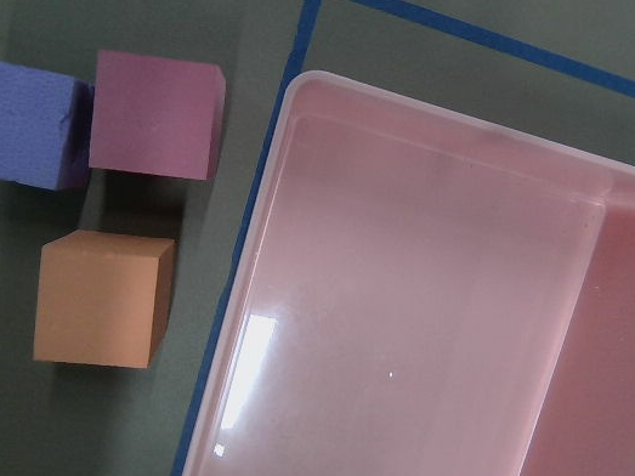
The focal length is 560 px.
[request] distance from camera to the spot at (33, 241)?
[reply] around 34.9 centimetres
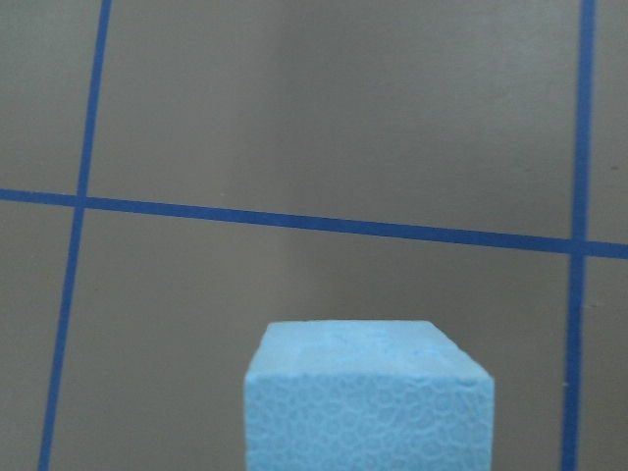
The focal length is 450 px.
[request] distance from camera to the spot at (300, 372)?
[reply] around 11.8 centimetres
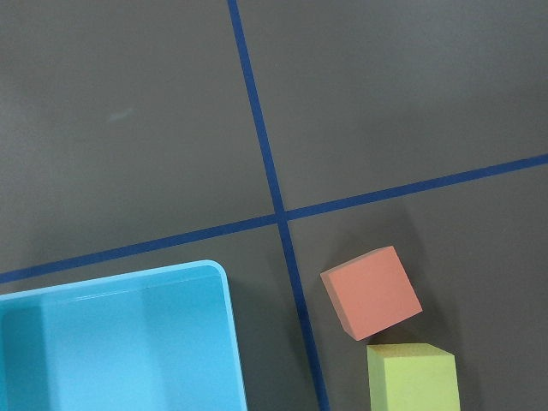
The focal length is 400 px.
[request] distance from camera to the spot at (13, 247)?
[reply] around 40.2 centimetres
